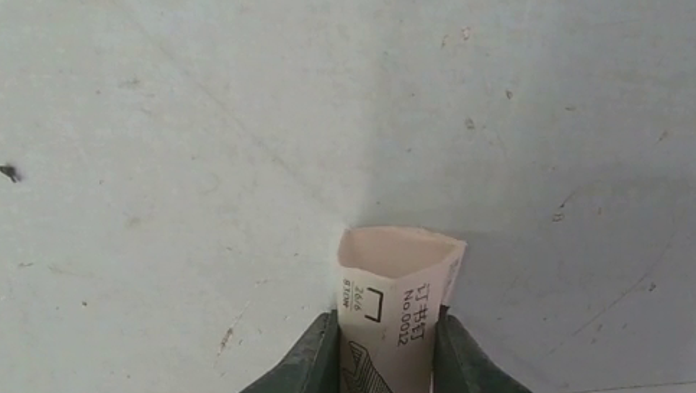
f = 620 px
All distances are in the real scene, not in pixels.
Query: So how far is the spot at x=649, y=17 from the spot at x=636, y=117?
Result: The spot at x=636, y=117 lies at a distance from the spot at x=649, y=17 of about 22 mm.
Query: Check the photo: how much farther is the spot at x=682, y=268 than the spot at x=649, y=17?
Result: The additional distance from the camera to the spot at x=682, y=268, beyond the spot at x=649, y=17, is 23 mm.
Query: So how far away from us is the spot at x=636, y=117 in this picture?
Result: Relative to the camera, the spot at x=636, y=117 sits at a depth of 144 mm.
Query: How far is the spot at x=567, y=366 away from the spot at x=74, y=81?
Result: From the spot at x=567, y=366 to the spot at x=74, y=81 it is 139 mm.
